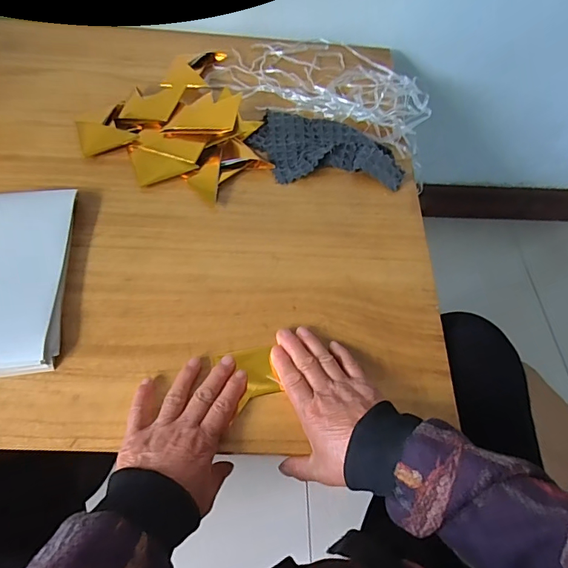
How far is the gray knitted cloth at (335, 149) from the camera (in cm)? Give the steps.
Edges: (245, 143), (395, 157)
Physical size ≈ 20.1 cm
Apparent size = sqrt((395 - 245)^2 + (157 - 143)^2) = 151 px
Focal length ≈ 430 px
Depth = focal length * physical size / apparent size = 430 * 20.1 / 151 = 57.2 cm
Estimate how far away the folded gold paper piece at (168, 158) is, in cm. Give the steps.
Edges: (130, 149), (204, 149)
Physical size ≈ 9.6 cm
Apparent size = 204 - 130 = 74 px
Depth = focal length * physical size / apparent size = 430 * 9.6 / 74 = 55.8 cm
